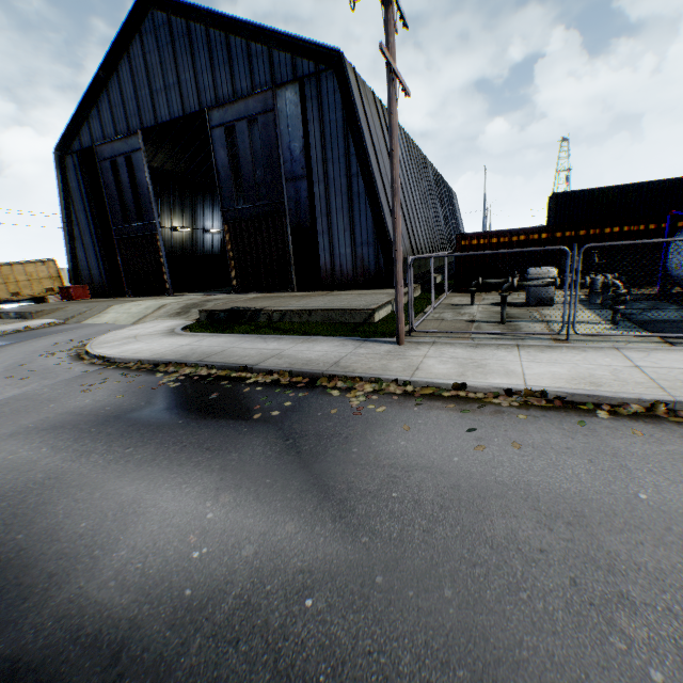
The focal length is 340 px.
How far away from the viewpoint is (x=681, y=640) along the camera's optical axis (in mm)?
2170

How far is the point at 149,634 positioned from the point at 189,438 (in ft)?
9.90

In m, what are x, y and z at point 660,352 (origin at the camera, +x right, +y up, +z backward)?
(6.34, -0.22, -6.79)

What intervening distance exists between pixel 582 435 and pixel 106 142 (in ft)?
99.8

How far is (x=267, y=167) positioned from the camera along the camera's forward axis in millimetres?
18797

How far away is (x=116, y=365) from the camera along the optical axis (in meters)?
9.73

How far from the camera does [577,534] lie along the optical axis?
3.01 m

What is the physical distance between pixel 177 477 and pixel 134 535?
91cm

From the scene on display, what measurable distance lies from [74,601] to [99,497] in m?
1.45

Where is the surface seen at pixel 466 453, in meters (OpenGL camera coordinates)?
(1.59, -1.41, -4.32)

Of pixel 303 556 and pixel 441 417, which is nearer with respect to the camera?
pixel 303 556

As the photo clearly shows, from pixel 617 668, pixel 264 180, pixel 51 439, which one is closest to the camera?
pixel 617 668

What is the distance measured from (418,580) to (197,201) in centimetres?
4242

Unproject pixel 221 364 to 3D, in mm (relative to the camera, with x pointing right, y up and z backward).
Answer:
(-2925, -559, -8320)

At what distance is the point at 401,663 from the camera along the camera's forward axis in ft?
7.10

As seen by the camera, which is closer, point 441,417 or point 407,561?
point 407,561

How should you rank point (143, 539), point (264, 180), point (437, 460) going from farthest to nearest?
point (264, 180), point (437, 460), point (143, 539)

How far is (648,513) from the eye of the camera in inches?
125

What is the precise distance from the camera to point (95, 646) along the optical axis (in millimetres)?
2402

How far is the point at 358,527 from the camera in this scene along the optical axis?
3270 millimetres

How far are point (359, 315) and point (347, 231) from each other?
768 cm

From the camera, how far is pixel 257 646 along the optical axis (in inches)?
91.5

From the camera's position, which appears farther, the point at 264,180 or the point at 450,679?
the point at 264,180
